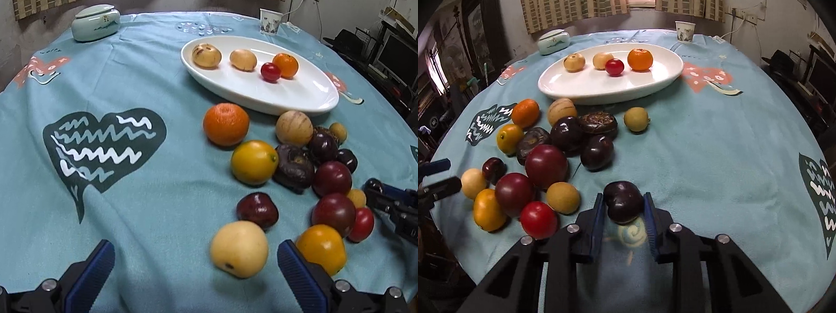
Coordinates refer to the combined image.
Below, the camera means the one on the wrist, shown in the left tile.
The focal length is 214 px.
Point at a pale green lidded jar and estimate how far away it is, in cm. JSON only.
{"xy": [95, 27], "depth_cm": 38.1}
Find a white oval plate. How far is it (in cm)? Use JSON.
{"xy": [296, 99], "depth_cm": 27.7}
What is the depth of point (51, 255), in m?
0.132
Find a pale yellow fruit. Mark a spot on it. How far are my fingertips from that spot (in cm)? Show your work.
Where the fingertips would meet: pixel (194, 237), depth: about 13.1 cm
Pale yellow fruit: pixel (238, 250), depth: about 12.4 cm
Ahead = object depth - fingertip depth = 12.4 - 13.1 = -0.7 cm
Right of the fingertips: about 2.7 cm
Down from the fingertips: about 0.7 cm
Straight-line distance = sqrt(ahead^2 + right^2 + down^2) = sqrt((-0.7)^2 + 2.7^2 + 0.7^2) = 2.9 cm
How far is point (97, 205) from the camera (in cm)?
14.8
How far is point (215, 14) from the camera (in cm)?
58.6
